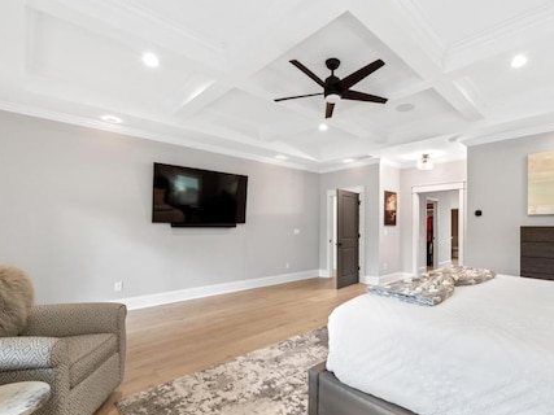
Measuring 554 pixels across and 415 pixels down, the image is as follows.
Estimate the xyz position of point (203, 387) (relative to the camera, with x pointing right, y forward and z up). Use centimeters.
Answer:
(-52, 231, -136)

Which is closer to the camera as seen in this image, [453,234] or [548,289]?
[548,289]

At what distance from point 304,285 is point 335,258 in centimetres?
90

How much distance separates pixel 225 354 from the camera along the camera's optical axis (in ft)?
9.47

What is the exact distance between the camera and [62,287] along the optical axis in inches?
167

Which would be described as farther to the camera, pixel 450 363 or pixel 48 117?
pixel 48 117

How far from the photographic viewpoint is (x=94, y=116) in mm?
4321

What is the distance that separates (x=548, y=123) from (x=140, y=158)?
222 inches

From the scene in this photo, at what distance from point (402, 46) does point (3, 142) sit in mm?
4420

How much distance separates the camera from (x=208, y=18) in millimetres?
2554

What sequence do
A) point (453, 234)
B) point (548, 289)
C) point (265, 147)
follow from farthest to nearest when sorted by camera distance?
point (453, 234), point (265, 147), point (548, 289)

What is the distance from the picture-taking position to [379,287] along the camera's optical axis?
1821mm

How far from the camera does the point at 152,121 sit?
4.35m

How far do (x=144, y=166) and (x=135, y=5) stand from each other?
2.69 m

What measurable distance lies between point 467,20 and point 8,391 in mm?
3430

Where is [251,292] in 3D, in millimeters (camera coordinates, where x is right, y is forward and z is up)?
(-385, 5480, -1547)

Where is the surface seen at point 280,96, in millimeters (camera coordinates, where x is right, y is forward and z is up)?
(106, 3683, 1307)

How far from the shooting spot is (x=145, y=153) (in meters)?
4.89

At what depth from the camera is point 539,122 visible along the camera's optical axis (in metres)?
3.35

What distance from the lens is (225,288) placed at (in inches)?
217

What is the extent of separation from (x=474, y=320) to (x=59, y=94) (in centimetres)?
445

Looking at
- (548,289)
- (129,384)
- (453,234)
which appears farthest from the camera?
(453,234)

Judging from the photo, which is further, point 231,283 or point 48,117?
point 231,283
